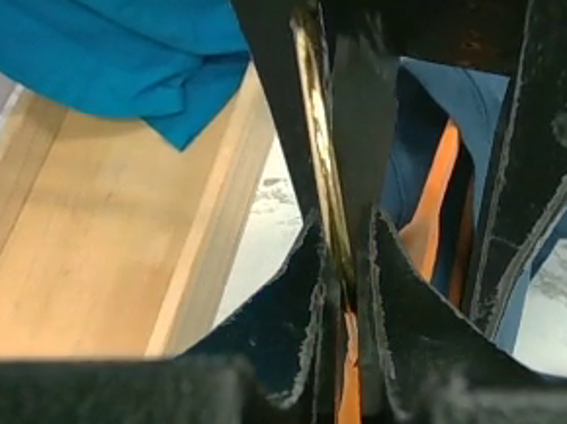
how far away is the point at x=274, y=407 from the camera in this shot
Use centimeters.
4.4
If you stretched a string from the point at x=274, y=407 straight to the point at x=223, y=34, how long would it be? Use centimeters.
62.9
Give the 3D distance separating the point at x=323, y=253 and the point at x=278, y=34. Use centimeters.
4.3
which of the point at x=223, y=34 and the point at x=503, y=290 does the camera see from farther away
point at x=223, y=34
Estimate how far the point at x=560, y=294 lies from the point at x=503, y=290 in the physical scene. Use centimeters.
38.7
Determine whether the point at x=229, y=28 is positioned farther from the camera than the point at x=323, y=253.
Yes
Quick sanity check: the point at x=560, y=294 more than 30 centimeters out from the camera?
Yes
